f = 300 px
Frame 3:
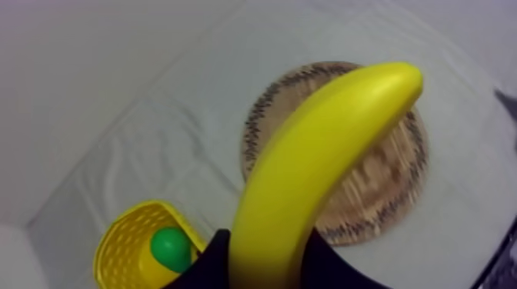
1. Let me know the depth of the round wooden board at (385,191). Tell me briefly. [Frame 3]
45.3 cm or so.
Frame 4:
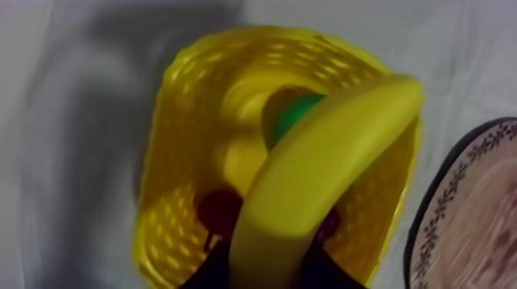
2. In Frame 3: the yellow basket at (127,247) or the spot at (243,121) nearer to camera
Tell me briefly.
the yellow basket at (127,247)
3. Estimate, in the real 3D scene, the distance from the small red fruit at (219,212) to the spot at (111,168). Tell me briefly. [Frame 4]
Approximately 13.7 cm.
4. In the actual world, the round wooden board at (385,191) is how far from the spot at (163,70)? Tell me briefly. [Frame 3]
Around 50.9 cm, point to point.
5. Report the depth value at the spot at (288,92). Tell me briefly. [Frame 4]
Approximately 27.1 cm.
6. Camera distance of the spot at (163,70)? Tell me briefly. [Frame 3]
I'd estimate 61.7 cm.
